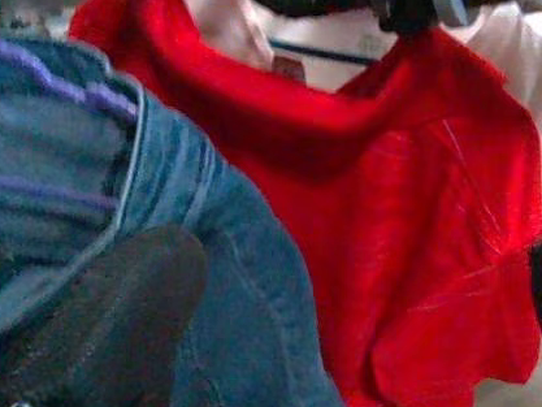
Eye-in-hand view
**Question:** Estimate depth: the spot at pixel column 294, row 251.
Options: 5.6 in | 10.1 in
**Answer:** 10.1 in

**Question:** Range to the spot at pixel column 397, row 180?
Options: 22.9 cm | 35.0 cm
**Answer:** 35.0 cm

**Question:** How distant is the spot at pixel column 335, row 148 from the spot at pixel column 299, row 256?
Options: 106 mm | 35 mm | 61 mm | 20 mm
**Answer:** 106 mm

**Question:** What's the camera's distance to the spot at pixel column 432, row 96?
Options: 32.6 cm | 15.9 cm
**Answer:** 32.6 cm

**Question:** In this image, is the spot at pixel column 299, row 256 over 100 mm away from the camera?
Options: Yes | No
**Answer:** Yes

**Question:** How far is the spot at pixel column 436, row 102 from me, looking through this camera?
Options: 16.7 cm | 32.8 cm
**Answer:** 32.8 cm

